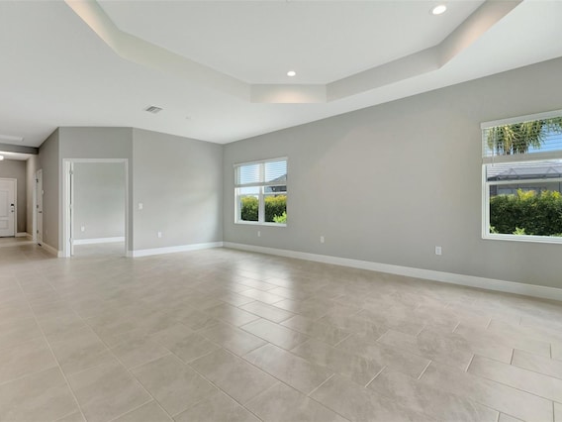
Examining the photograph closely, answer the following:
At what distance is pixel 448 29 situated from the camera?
3.13 metres

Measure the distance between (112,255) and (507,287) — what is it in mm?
7294

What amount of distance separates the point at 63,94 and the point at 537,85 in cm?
647

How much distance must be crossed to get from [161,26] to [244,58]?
1.06 m

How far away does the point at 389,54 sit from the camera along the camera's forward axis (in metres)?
3.63

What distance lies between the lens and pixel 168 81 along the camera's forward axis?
3818 millimetres

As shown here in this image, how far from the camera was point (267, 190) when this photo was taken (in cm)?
673

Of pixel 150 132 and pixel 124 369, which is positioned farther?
pixel 150 132

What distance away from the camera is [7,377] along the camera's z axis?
5.99 feet

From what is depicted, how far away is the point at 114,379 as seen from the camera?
1.82 m

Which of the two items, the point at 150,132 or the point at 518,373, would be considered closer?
the point at 518,373

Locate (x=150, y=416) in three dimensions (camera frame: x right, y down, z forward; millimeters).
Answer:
(-701, 1104, 1494)

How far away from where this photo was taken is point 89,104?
467 centimetres

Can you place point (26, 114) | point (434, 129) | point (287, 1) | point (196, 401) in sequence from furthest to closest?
1. point (26, 114)
2. point (434, 129)
3. point (287, 1)
4. point (196, 401)

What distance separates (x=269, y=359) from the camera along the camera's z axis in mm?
2073

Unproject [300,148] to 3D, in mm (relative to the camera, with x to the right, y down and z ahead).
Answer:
(401, -1325, 5900)

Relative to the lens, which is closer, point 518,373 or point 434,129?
point 518,373

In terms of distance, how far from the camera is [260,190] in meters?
6.87

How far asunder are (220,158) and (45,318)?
555 centimetres

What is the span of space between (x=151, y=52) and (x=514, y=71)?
4.53 meters

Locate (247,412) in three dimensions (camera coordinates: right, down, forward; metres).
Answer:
(-0.18, 1.11, 1.53)

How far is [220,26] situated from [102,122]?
404 centimetres

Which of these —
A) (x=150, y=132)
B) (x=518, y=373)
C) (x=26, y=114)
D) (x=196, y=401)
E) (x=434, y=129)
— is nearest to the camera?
(x=196, y=401)
